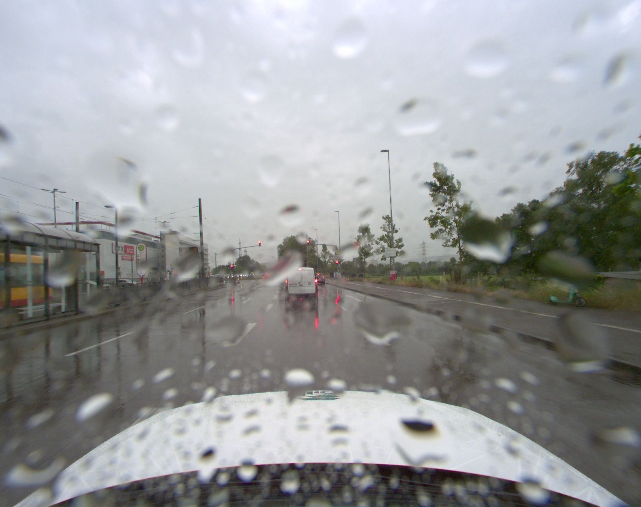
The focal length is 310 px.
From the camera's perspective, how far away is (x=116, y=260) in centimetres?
1414

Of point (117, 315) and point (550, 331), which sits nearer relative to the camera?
point (550, 331)

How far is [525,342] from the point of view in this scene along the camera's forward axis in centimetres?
658

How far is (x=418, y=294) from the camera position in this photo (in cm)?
1712

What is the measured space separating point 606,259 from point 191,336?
46510 mm

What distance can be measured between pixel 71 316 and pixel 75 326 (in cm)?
189

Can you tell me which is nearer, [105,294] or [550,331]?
[550,331]

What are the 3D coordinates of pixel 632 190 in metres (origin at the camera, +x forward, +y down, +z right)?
(8.53, -1.56, 8.02)

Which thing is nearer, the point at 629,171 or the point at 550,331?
the point at 550,331

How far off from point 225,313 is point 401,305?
7.59 metres

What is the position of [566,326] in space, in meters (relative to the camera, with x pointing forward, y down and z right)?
(7.27, 1.66, 5.56)

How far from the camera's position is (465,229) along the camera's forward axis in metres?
19.1

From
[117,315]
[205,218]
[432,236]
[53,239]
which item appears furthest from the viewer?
[205,218]

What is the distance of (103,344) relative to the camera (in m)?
6.74

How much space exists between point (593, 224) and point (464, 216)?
32149mm

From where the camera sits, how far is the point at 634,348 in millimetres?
5433

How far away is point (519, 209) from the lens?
50774 millimetres

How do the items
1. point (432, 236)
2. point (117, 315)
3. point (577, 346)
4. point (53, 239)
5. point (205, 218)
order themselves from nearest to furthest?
1. point (577, 346)
2. point (53, 239)
3. point (117, 315)
4. point (432, 236)
5. point (205, 218)

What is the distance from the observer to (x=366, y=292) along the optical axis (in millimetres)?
21413

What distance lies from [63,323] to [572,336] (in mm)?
13417

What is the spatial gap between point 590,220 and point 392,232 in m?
26.6

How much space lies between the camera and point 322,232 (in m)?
51.0

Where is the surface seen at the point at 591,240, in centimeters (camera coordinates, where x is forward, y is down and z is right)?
(3867, -141, 3193)
